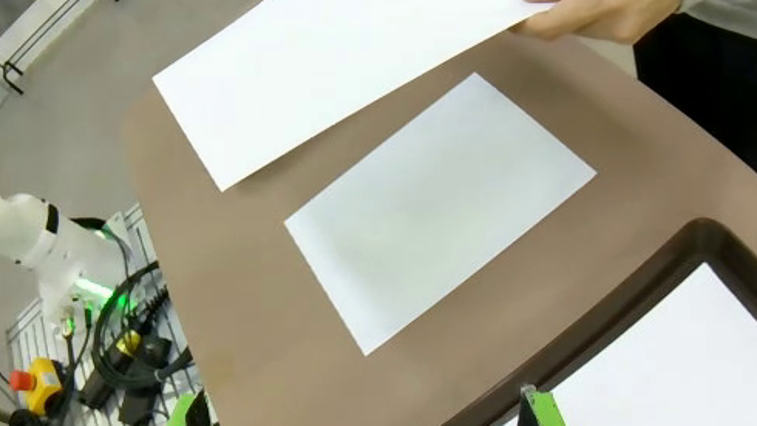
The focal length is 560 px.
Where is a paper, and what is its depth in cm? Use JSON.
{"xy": [430, 207], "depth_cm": 59.0}
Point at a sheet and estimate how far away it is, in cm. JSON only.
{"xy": [694, 402], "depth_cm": 38.8}
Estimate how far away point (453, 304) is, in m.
0.530
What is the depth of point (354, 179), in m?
0.651
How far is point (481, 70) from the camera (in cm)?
64.5
